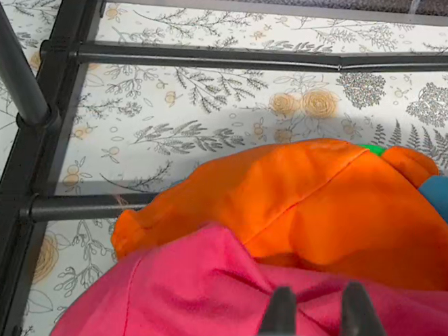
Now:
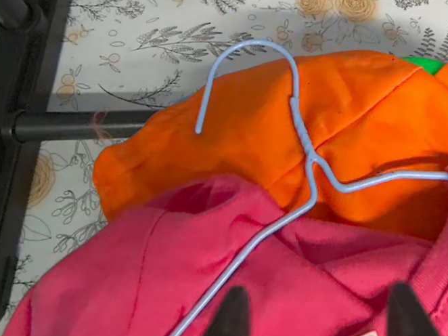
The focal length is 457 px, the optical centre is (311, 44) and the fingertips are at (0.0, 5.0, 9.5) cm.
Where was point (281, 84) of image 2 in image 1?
[260, 163]
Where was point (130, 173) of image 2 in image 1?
[144, 231]
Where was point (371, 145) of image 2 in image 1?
[331, 208]
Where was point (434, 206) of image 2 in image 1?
[381, 255]
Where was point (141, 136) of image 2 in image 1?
[152, 206]
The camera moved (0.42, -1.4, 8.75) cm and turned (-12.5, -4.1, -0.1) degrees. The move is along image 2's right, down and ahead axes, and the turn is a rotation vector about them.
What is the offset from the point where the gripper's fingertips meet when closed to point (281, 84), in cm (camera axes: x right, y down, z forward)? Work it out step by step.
Match in image 1: (260, 163)
Lens distortion: small, but non-square pixels can throw off triangulation
Estimated depth ≈ 25.7 cm
Right of the camera ≈ -1.7 cm
Down from the camera ≈ 2.1 cm
From the fingertips = (right, down, depth) − fingertips = (-1.7, 2.1, 25.7) − (0.0, 5.0, 9.5) = (-1.7, -2.9, 16.2) cm
Would the fingertips close on that exact spot? no
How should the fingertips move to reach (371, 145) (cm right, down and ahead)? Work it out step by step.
Match in image 1: (331, 208)
Lens distortion: small, but non-square pixels can throw off triangulation
Estimated depth ≈ 24.1 cm
Right of the camera ≈ 3.1 cm
Down from the camera ≈ 5.0 cm
From the fingertips = (right, down, depth) − fingertips = (3.1, 5.0, 24.1) − (0.0, 5.0, 9.5) = (3.1, 0.0, 14.6) cm
Would the fingertips close on that exact spot? no
